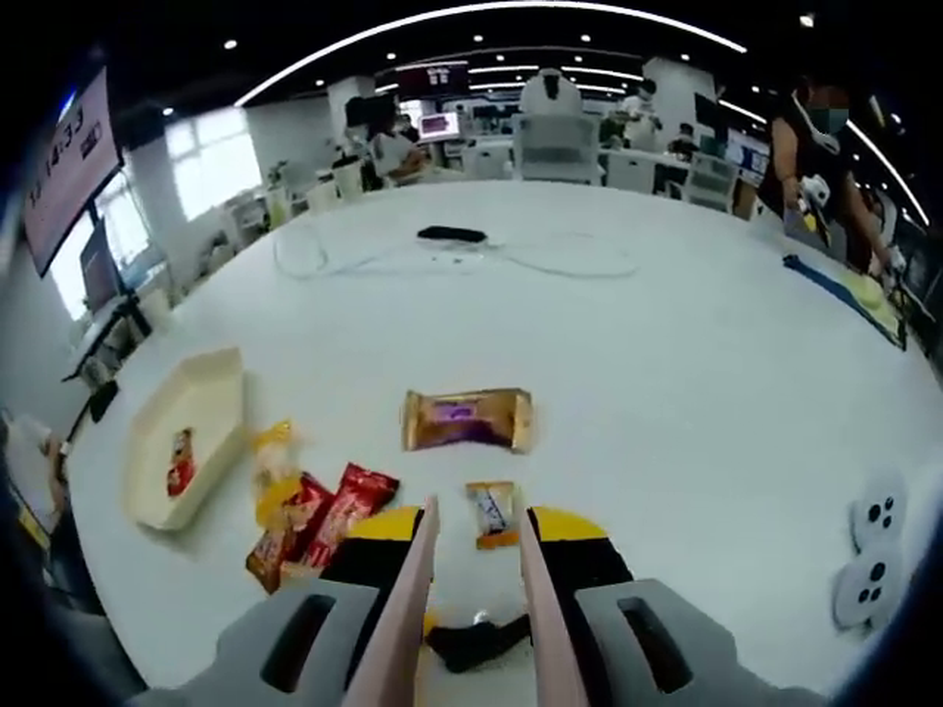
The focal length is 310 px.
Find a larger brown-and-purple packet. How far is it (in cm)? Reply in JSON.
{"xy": [467, 420], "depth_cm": 18.9}
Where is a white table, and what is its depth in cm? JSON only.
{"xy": [693, 368], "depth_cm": 22.1}
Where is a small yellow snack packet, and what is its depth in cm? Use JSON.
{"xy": [491, 510], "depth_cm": 16.0}
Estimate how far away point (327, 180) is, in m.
2.78
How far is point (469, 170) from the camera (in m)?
2.15
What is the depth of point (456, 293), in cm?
32.9
